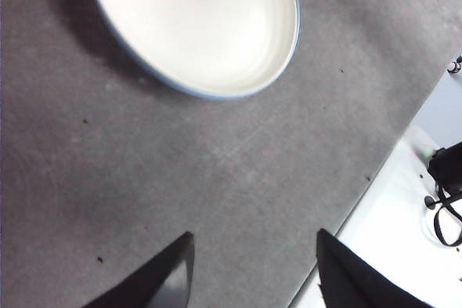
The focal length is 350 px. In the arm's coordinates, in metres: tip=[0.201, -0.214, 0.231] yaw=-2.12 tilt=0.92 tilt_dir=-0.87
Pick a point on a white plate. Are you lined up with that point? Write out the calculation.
White plate: pixel (214, 30)
Going straight down, the gripper lands at: (160, 305)
Error right in the picture ≈ 0.018 m
Error up in the picture ≈ 0.272 m
Picture right, in the arm's axes = (cos(yaw), sin(yaw)) = (cos(-2.12), sin(-2.12)) = (-0.522, -0.853)
Picture up, in the arm's axes = (-sin(yaw), cos(yaw)) = (0.853, -0.522)
Move = error right × picture right + error up × picture up = 0.018 × (-0.522, -0.853) + 0.272 × (0.853, -0.522) = (0.223, -0.157) m
Goal = tip + move = (0.201, -0.214) + (0.223, -0.157) = (0.424, -0.371) m
Distance to move = √(0.223² + (-0.157)²) = 0.273 m
Lined up (within 0.02 m)? 0.273 ≥ 0.02, so no
